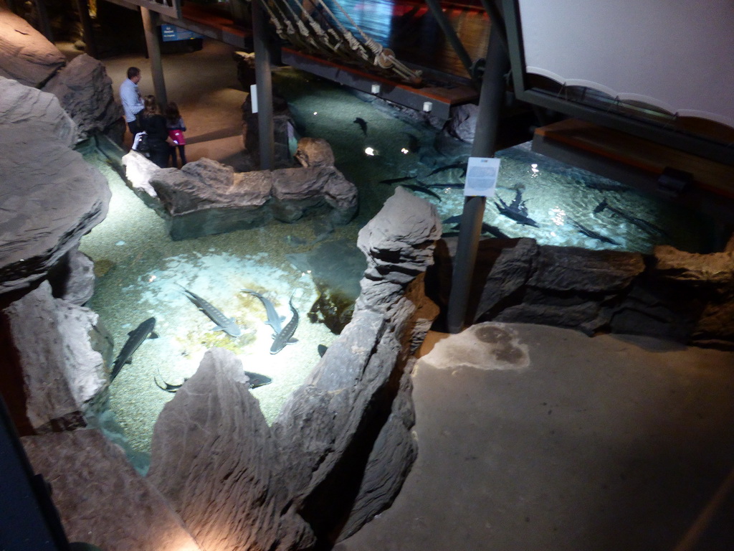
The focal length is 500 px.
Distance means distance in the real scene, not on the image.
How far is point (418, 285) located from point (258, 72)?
164 inches

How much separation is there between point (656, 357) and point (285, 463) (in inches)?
143

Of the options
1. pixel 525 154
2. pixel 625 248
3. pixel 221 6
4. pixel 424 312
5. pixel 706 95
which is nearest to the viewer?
pixel 706 95

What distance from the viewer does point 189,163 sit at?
21.2 ft

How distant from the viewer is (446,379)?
4.43 m

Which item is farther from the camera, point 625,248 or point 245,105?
point 245,105

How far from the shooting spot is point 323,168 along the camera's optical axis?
717 centimetres

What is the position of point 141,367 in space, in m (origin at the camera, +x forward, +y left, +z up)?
(4.52, 2.03, -0.83)

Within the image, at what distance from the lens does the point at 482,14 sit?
748 centimetres

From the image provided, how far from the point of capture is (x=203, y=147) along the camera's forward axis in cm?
863

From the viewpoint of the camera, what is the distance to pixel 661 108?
2797 millimetres

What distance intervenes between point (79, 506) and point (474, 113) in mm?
9262

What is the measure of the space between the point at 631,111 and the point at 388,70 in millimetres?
2390

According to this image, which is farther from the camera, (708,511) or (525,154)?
(525,154)

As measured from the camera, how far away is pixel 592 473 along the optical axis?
12.1 feet

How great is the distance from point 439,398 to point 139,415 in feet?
8.18

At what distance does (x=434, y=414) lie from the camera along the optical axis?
13.5 feet

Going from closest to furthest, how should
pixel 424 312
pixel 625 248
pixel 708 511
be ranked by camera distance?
pixel 708 511 → pixel 424 312 → pixel 625 248

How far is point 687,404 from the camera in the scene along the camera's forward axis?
4.24 m

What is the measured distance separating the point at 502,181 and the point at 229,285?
17.1 feet

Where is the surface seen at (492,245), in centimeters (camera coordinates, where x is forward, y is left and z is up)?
(502, -125, 31)

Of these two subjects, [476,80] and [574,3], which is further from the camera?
[476,80]

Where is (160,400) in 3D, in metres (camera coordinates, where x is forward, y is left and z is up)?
(4.24, 1.74, -1.06)
